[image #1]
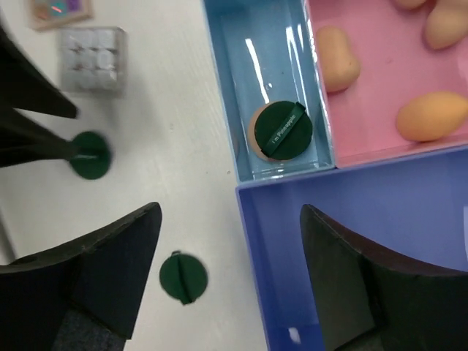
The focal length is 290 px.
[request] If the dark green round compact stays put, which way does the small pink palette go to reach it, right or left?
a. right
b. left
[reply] a
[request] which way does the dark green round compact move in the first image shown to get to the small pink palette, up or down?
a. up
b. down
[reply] a
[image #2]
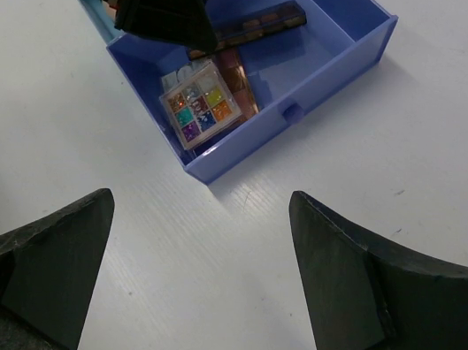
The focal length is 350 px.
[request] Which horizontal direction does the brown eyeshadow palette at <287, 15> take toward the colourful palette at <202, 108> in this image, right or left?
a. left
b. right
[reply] a
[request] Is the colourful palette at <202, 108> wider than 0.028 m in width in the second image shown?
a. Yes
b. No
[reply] a
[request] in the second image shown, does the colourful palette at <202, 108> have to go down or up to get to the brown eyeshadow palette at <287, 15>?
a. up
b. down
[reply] a
